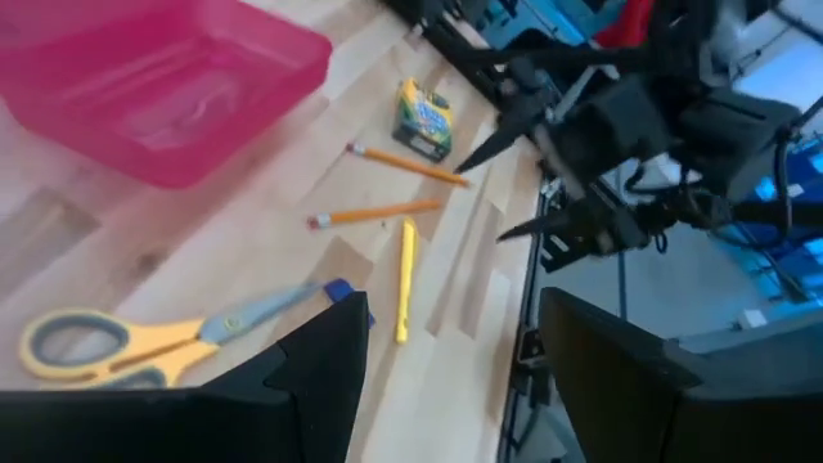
From the camera's view, which way would the yellow-handled scissors have to be slid to move it toward the gripper, left or right?
Answer: right
If I tell the robot to shift its gripper rightward in the camera frame, will that help it reach the yellow-handled scissors?
Answer: no
